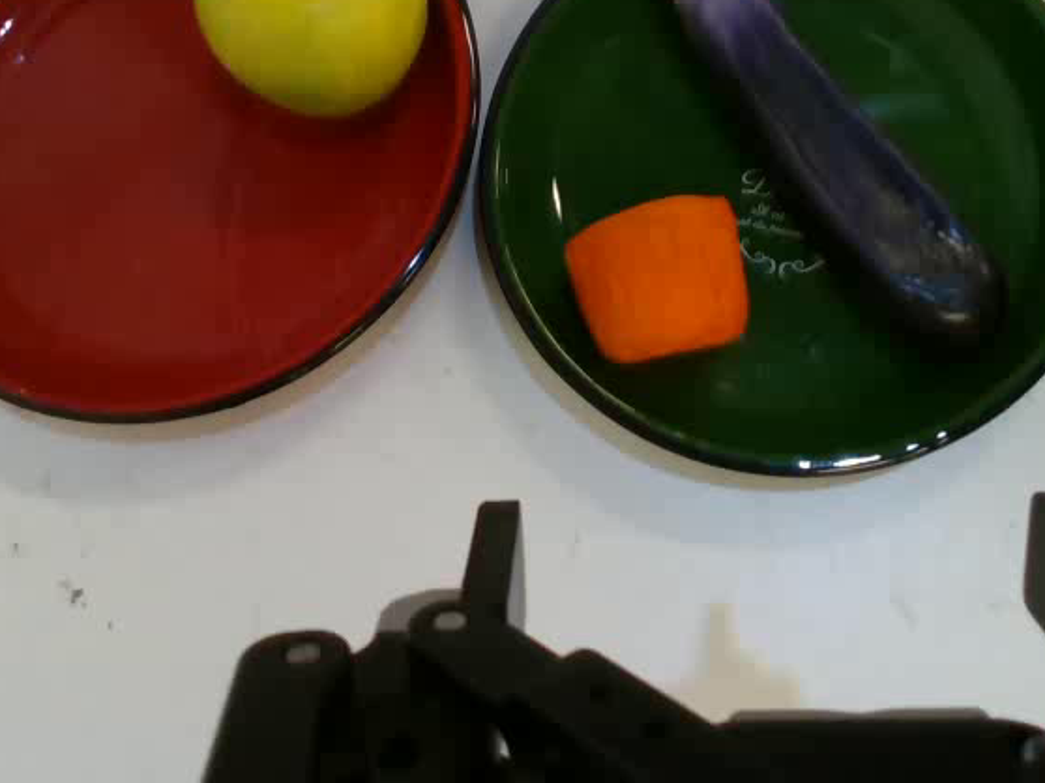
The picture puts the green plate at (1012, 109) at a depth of 43.5 cm.
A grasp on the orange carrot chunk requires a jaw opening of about 6.0 cm.
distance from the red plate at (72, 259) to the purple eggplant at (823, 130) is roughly 29.3 cm
